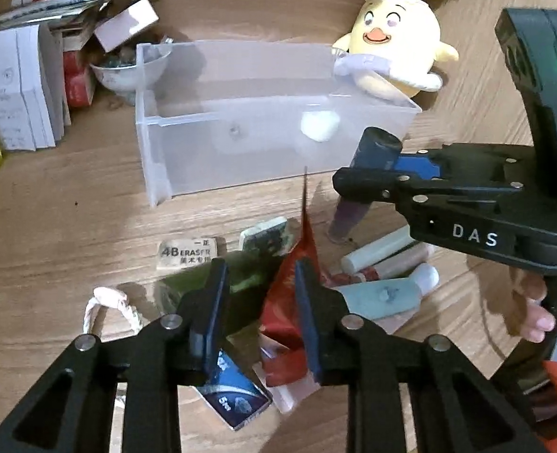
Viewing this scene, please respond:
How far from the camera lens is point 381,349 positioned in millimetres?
69

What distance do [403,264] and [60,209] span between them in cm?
27.4

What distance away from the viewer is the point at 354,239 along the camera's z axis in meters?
0.229

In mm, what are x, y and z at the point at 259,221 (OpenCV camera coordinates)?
(-15, -4, 223)

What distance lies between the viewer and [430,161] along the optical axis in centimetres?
16.5

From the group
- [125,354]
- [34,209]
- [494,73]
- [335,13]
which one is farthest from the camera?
[335,13]

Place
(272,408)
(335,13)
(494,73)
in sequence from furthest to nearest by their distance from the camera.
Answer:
(335,13)
(494,73)
(272,408)

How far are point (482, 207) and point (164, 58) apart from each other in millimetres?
310

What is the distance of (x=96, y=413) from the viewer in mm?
50

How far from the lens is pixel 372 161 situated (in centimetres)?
16.5

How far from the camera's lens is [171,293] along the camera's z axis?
138mm

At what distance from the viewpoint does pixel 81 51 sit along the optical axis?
21.8 centimetres

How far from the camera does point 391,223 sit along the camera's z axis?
24.7 cm

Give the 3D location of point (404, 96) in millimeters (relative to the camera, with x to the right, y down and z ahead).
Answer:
(134, -132, 262)

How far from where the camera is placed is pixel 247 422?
0.132m

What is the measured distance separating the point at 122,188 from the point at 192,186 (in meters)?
0.062

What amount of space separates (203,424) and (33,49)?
30.1cm

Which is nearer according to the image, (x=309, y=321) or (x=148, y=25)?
(x=309, y=321)

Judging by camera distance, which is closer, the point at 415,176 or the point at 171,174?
the point at 415,176

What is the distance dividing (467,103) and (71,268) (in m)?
0.533

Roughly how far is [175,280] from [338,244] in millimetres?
129

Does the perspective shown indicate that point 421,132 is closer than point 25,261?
No

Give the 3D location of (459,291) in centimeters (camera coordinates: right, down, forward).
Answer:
(15.4, 6.0, 21.1)
